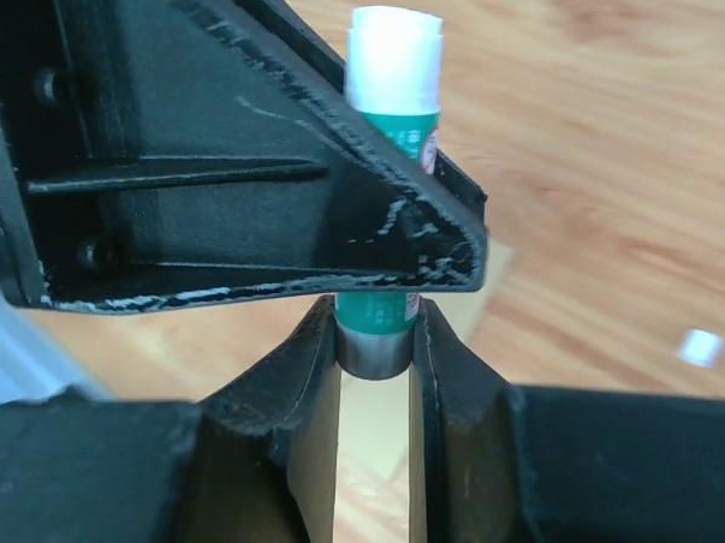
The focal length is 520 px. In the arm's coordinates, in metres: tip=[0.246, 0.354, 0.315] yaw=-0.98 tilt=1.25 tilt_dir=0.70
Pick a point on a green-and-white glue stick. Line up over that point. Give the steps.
Green-and-white glue stick: pixel (393, 53)
Going straight down, the gripper lands at: (351, 314)
Error right in the image ~ 0.033 m
Error up in the image ~ 0.028 m
Image right, in the arm's axes = (cos(yaw), sin(yaw)) = (cos(-0.98), sin(-0.98)) = (0.557, -0.830)
Image up, in the arm's axes = (-sin(yaw), cos(yaw)) = (0.830, 0.557)
Move = error right * image right + error up * image up = 0.033 * (0.557, -0.830) + 0.028 * (0.830, 0.557) = (0.042, -0.012) m
New position = tip + move = (0.246, 0.354) + (0.042, -0.012) = (0.288, 0.342) m
Length of the move = sqrt(0.042**2 + (-0.012)**2) = 0.044 m
Lined up to begin with (within 0.02 m)? 0.044 >= 0.02, so no
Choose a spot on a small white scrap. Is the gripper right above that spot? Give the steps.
Small white scrap: pixel (701, 344)
Going straight down, the gripper lands at: (351, 314)
Error right in the image ~ 0.156 m
Error up in the image ~ 0.030 m (as if seen from straight overhead; perspective puts the point's pixel below the landing spot)
Image right, in the arm's axes = (cos(yaw), sin(yaw)) = (cos(-0.98), sin(-0.98)) = (0.557, -0.830)
Image up, in the arm's axes = (-sin(yaw), cos(yaw)) = (0.830, 0.557)
Move = error right * image right + error up * image up = 0.156 * (0.557, -0.830) + 0.030 * (0.830, 0.557) = (0.112, -0.113) m
New position = tip + move = (0.246, 0.354) + (0.112, -0.113) = (0.358, 0.241) m
Length of the move = sqrt(0.112**2 + (-0.113)**2) = 0.159 m
Lined up (within 0.02 m)? 0.159 >= 0.02, so no
